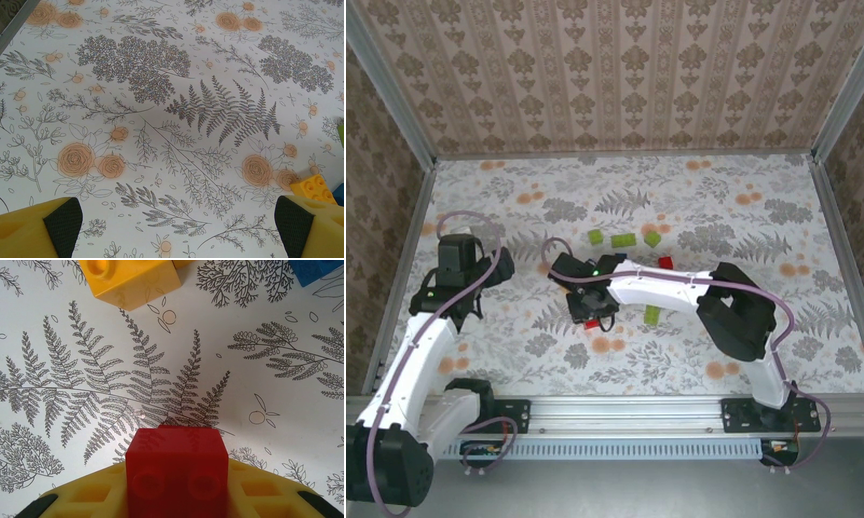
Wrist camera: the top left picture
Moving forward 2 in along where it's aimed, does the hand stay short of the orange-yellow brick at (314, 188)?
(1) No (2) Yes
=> 2
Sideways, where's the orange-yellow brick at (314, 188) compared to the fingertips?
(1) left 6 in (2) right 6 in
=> 2
